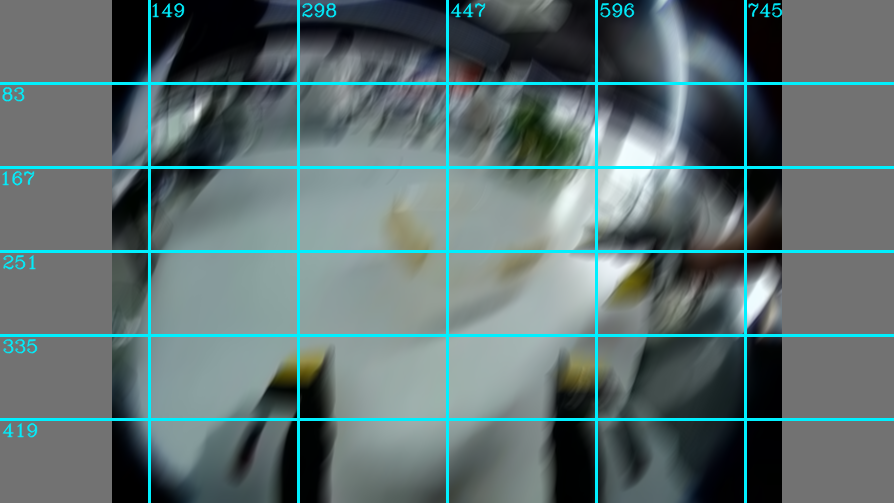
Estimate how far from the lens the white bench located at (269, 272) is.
18.3 centimeters
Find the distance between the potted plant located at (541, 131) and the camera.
63.9 centimeters
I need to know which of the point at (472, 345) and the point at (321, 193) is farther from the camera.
the point at (321, 193)
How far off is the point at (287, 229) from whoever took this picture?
24.4 centimeters
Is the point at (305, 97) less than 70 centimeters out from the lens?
no
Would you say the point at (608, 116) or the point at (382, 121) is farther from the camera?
the point at (608, 116)
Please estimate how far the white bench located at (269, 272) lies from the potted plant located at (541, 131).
84.3 centimeters
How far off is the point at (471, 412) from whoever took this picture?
13.5 centimeters
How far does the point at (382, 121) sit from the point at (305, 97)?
120.2 centimeters
